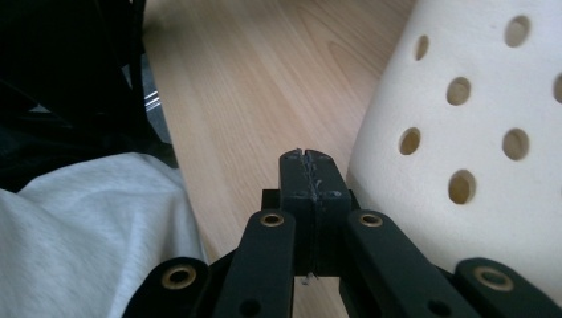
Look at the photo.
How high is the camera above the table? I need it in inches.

5.6 inches

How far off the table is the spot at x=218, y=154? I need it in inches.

0.0 inches

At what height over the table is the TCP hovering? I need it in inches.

1.6 inches

